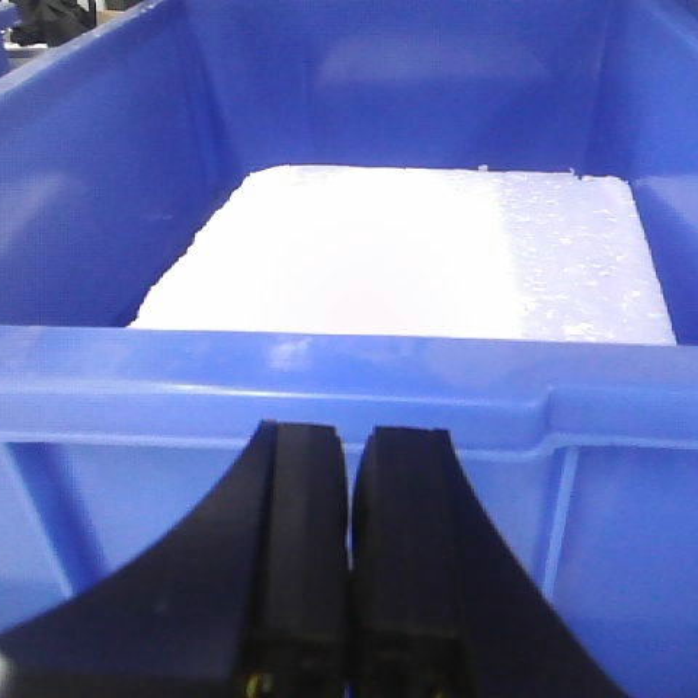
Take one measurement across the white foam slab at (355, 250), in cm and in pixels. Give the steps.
Physical size: about 24.2 cm
Endpoints: (190, 245), (650, 259)
Size in pixels = sqrt((650 - 190)^2 + (259 - 245)^2) = 460 px
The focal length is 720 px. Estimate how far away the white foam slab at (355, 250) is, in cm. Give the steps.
Depth = focal length * physical size / size in pixels = 720 * 24.2 / 460 = 37.9 cm
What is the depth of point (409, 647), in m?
0.072
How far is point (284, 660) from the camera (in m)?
0.073
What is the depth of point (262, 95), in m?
0.565
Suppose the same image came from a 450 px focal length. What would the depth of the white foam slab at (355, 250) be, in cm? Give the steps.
Depth = focal length * physical size / size in pixels = 450 * 24.2 / 460 = 23.7 cm
